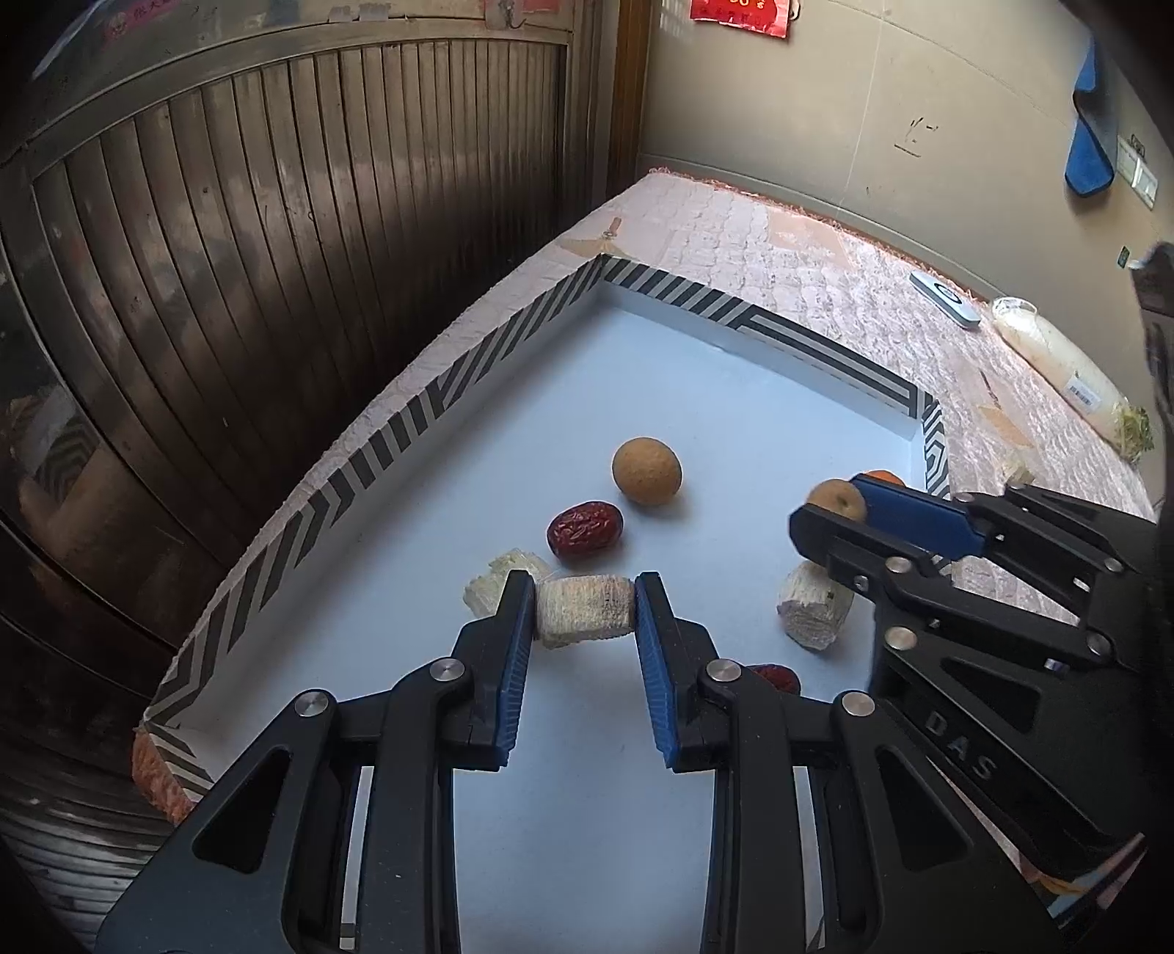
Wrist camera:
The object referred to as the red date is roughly 29 millimetres long.
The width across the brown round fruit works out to 27 millimetres.
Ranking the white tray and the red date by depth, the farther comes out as the white tray.
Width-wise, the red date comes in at 20 millimetres.
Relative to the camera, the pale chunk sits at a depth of 137 millimetres.
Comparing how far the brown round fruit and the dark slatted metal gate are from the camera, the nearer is the brown round fruit.
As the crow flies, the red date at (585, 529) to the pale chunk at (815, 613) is 88 millimetres.
